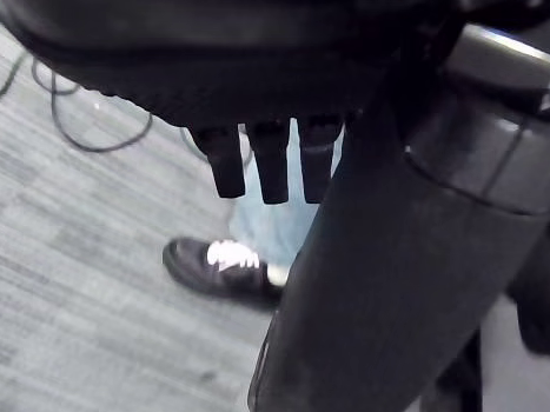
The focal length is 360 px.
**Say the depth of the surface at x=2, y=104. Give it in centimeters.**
63.9 centimeters.

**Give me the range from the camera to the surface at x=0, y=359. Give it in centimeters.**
49.4 centimeters.

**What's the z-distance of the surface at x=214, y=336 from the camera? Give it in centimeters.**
64.3 centimeters.

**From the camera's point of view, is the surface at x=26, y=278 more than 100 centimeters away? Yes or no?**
No.

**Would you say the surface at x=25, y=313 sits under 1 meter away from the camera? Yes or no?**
Yes.

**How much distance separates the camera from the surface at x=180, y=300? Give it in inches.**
25.1 inches.

